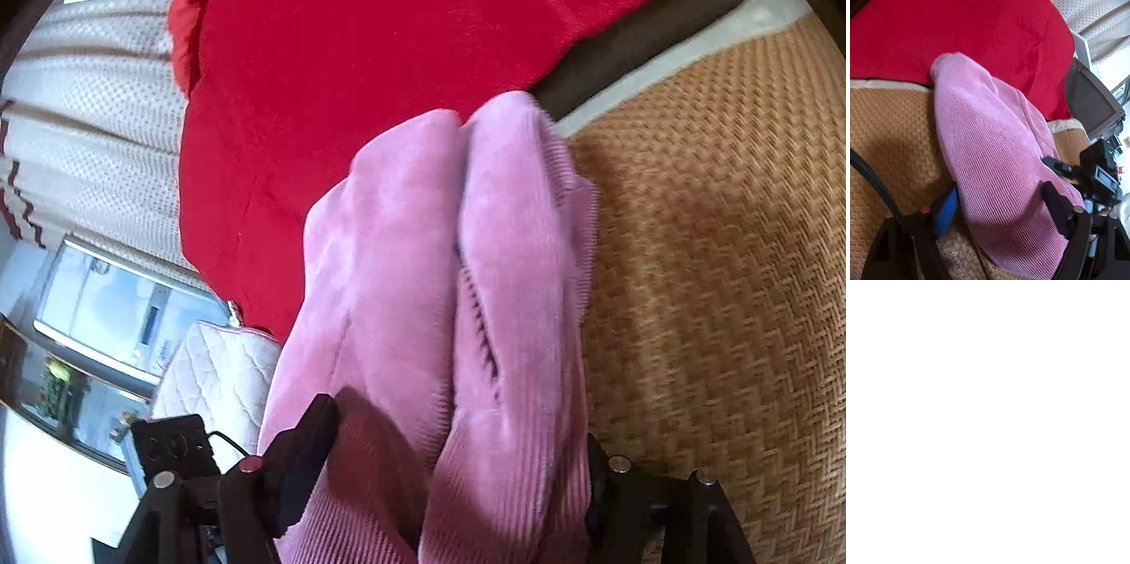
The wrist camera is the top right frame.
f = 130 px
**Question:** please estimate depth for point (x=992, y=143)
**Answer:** The depth is 12.1cm.

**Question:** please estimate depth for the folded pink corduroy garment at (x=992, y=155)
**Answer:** The depth is 11.6cm.

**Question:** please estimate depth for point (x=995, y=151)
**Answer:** The depth is 11.8cm.

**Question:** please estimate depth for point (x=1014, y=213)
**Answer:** The depth is 9.5cm.

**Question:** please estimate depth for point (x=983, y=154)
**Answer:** The depth is 11.7cm.

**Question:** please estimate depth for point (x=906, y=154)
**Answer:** The depth is 12.8cm.

